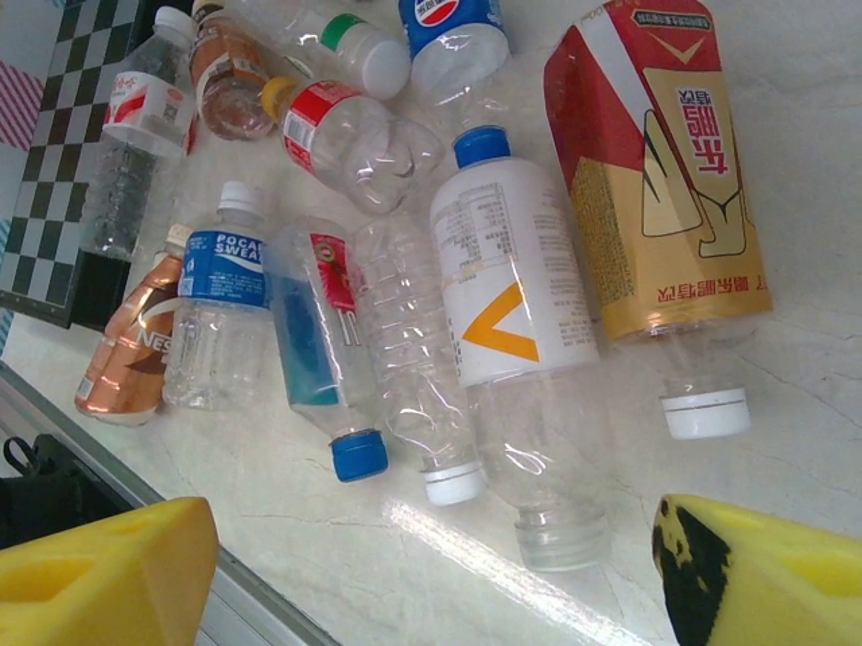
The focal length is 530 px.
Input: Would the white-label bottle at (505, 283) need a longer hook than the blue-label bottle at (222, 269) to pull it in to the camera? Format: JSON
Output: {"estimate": "no"}
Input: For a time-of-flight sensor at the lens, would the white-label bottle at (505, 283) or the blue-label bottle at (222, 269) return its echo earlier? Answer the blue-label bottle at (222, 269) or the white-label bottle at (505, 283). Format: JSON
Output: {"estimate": "the white-label bottle"}
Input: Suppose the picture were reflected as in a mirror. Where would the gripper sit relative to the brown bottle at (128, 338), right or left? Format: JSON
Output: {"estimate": "left"}
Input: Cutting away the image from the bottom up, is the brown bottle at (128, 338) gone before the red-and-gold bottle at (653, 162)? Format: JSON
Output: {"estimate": "yes"}
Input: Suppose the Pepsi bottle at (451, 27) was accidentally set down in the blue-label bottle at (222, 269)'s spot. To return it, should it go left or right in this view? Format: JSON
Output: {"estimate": "right"}
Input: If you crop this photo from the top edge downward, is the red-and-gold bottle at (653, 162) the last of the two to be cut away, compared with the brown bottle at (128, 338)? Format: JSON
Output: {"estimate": "no"}
